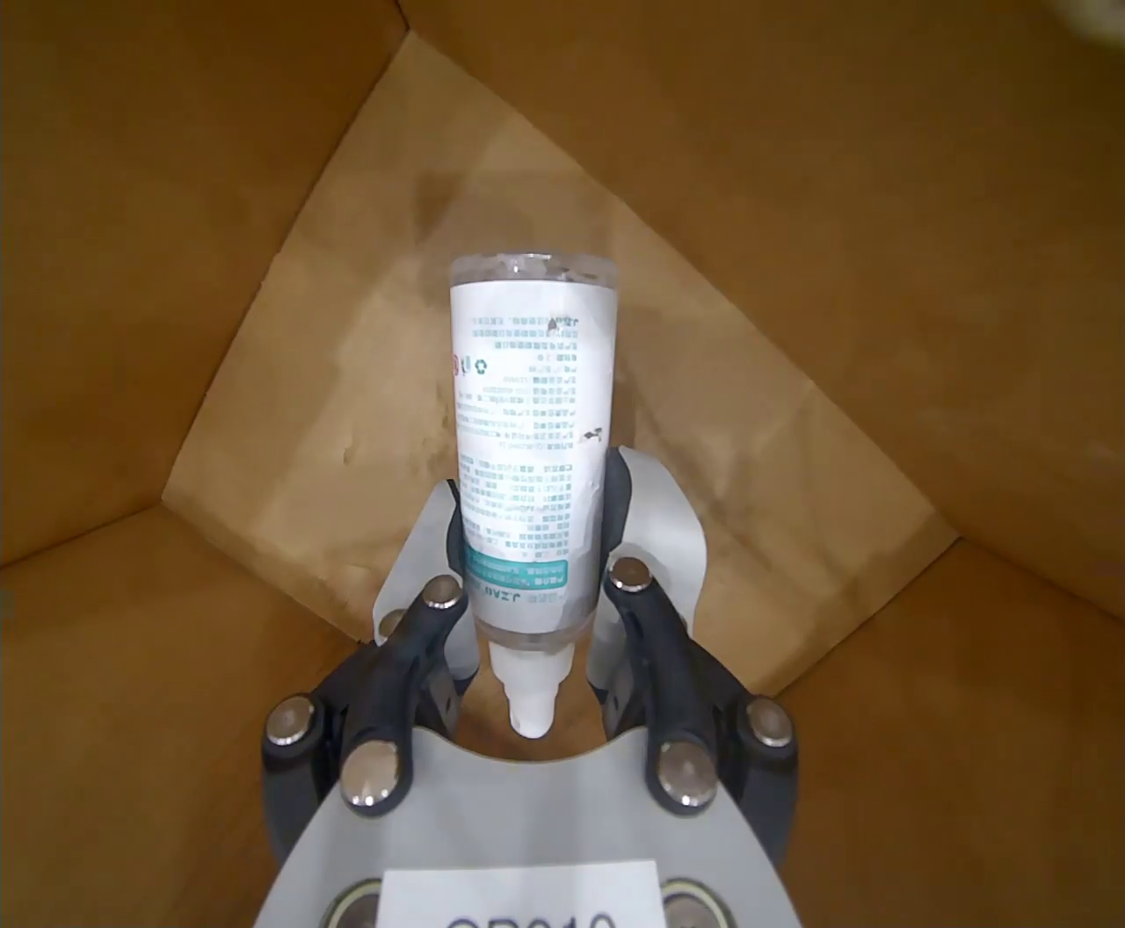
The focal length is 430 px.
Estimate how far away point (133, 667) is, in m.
0.146
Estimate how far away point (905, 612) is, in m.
0.174
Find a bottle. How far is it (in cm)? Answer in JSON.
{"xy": [533, 320], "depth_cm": 8.2}
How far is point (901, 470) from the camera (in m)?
0.166
